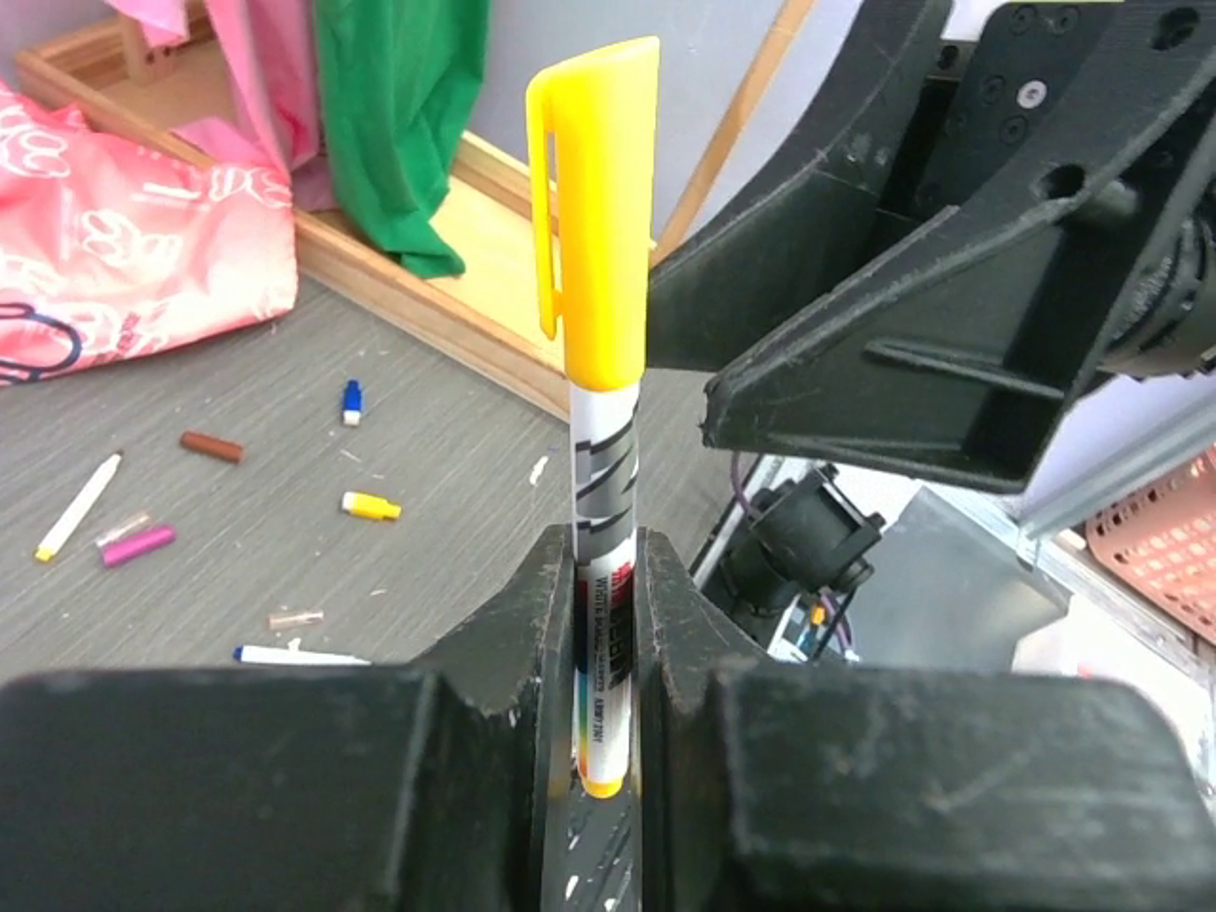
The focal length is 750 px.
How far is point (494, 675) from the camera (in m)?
0.076
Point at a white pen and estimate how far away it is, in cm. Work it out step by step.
Pixel: (103, 475)
Edge pixels: (40, 559), (120, 453)
Size in the image = sqrt((120 - 40)^2 + (559 - 453)^2) = 133 px
True size ≈ 8.3 cm
Depth = focal length * true size / size in the image = 750 * 8.3 / 133 = 46.8 cm
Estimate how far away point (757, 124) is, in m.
0.702
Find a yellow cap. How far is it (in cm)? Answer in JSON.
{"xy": [593, 103], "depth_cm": 7.8}
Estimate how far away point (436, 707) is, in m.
0.038
